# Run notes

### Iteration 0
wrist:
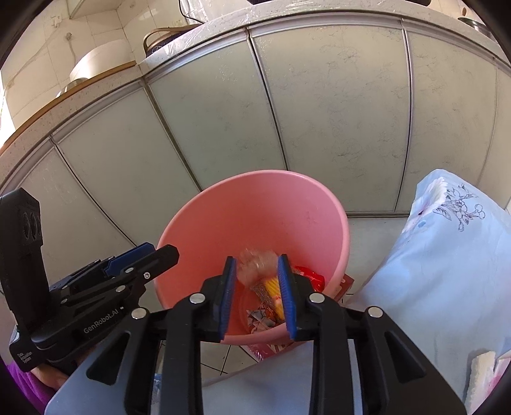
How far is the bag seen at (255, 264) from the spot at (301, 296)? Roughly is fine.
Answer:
Approx. 29 centimeters.
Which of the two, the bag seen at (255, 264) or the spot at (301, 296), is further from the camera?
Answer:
The bag seen at (255, 264).

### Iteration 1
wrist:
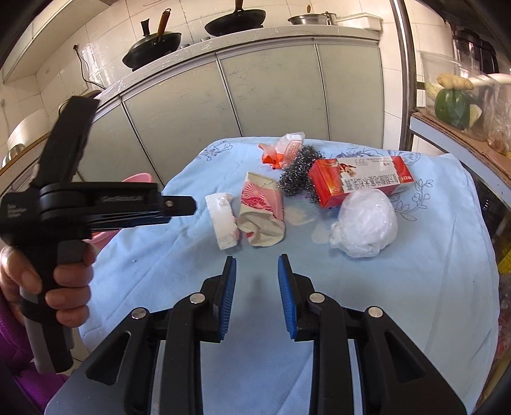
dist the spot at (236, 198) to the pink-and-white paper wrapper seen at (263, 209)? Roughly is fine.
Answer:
Approx. 8 centimeters.
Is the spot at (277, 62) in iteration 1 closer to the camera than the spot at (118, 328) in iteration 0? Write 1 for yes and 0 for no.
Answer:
0

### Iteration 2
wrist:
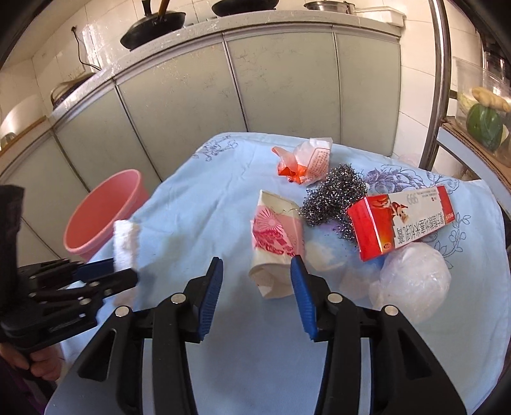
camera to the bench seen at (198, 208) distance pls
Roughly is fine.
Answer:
Approx. 24 centimeters.
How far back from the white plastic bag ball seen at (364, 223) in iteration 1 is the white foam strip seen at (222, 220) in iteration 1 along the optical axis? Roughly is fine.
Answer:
Approx. 9 centimeters.
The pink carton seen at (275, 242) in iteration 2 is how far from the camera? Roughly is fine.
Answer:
Approx. 15 centimeters.
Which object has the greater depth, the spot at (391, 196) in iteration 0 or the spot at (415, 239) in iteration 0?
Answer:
The spot at (391, 196) in iteration 0.
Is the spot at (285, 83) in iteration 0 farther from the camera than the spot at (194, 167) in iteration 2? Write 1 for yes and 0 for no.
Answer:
1
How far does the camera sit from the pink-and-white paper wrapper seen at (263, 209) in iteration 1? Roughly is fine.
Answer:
Approx. 20 centimeters.
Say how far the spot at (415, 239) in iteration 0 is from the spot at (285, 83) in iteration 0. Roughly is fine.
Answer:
Approx. 46 centimeters.
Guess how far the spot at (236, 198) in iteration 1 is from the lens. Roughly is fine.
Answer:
Approx. 27 centimeters.
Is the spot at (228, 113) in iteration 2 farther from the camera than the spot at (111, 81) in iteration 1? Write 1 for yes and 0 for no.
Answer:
0
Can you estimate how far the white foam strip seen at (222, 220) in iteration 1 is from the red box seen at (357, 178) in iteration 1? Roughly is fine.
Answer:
Approx. 15 centimeters.
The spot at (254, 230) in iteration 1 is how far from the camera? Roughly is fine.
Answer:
Approx. 19 centimeters.
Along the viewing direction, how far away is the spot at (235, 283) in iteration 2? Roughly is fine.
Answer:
Approx. 16 centimeters.
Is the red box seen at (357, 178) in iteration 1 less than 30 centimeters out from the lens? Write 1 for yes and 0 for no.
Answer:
1
